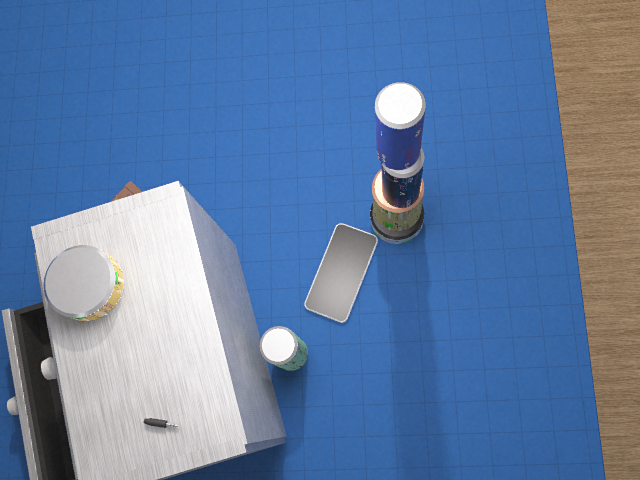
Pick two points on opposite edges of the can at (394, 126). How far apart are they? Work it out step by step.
Physical span ≈ 4.8 cm
Opposite edges: (376, 126), (422, 126)
Span in pixels = 422 - 376 = 46 px
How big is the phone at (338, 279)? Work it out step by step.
Physical span ≈ 14.9 cm
Opposite edges: (324, 315), (358, 229)
Span in pixels = sqrt((358 - 324)^2 + (315 - 229)^2) = 92 px
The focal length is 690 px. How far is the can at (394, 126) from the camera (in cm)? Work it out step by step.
Distance = focal length * physical span / span in pixels = 690 * 4.8 / 46 = 72.0 cm
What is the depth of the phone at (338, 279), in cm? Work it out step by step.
Distance = focal length * physical span / span in pixels = 690 * 14.9 / 92 = 111.8 cm
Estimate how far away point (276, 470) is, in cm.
104.4
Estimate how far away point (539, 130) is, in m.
1.135
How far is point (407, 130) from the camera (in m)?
0.729
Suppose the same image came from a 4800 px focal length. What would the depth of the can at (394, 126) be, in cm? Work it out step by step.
Distance = focal length * physical span / span in pixels = 4800 * 4.8 / 46 = 500.9 cm
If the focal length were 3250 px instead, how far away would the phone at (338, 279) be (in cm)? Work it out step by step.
Distance = focal length * physical span / span in pixels = 3250 * 14.9 / 92 = 526.4 cm
